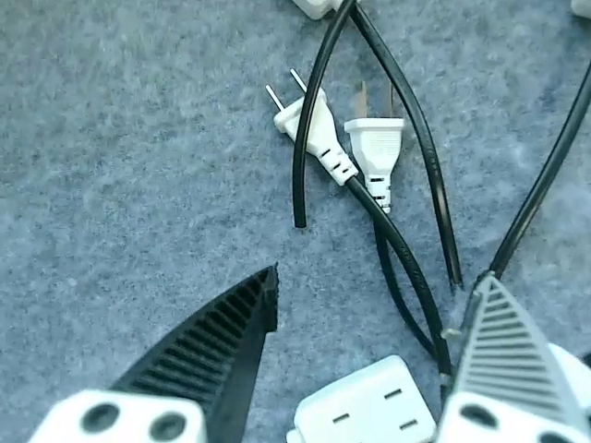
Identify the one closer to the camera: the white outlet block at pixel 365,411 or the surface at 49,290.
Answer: white outlet block at pixel 365,411
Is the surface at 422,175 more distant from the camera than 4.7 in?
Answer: Yes
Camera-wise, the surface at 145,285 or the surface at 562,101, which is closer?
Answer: surface at 562,101
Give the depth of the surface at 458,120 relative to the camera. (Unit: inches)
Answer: 7
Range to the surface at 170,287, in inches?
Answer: 7
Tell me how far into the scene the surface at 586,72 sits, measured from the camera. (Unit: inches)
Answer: 6
